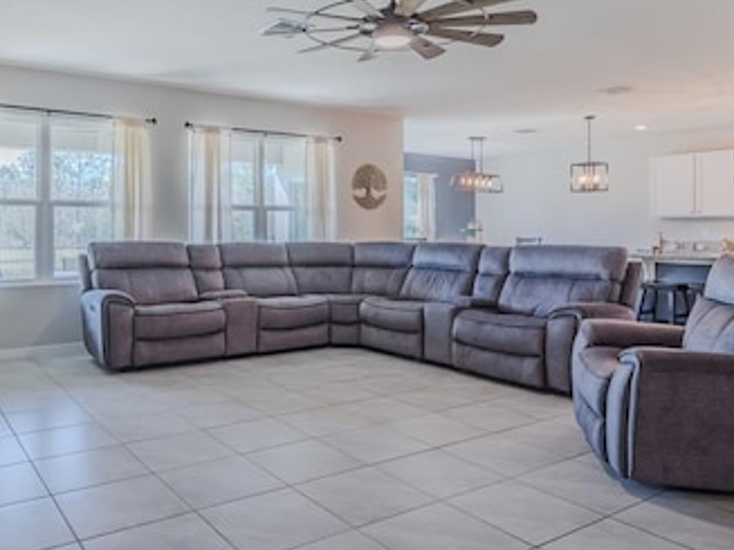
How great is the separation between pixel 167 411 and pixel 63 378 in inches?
49.8

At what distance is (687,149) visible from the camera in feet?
30.9

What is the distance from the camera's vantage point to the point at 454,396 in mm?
4542

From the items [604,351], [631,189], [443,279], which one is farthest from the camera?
[631,189]

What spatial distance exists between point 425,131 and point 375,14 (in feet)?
18.1

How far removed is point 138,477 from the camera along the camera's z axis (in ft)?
9.50

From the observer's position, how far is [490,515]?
2.72 meters

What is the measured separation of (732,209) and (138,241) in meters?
7.35

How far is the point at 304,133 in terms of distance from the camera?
7.21m

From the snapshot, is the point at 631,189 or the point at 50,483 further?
the point at 631,189

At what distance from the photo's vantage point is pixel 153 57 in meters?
4.91

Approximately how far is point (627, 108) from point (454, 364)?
407 centimetres

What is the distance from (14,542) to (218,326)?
10.3 feet

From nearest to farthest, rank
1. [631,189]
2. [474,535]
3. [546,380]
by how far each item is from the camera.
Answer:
[474,535]
[546,380]
[631,189]

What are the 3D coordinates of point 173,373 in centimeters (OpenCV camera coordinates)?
(-150, 75, 493)

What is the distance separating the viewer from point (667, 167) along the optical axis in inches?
368

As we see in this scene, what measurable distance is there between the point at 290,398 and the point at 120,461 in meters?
1.42

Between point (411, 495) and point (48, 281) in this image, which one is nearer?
point (411, 495)

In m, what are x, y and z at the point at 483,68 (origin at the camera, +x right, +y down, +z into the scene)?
(0.97, -1.77, 5.60)

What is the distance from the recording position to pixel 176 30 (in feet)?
13.9

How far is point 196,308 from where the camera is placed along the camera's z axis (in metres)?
5.23

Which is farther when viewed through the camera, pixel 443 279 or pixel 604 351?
pixel 443 279

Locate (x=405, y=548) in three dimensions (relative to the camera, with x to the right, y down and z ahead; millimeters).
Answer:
(116, 948, 2401)
